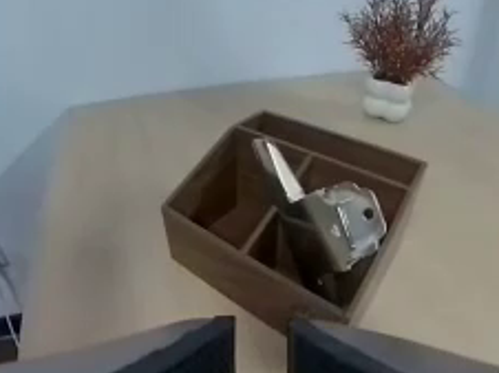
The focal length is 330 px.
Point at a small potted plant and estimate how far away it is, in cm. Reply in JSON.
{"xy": [400, 36], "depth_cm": 51.5}
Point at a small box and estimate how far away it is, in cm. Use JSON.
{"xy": [215, 248], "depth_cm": 25.8}
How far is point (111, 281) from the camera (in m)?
0.296
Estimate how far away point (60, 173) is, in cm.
44.1
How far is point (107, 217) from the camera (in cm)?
37.3
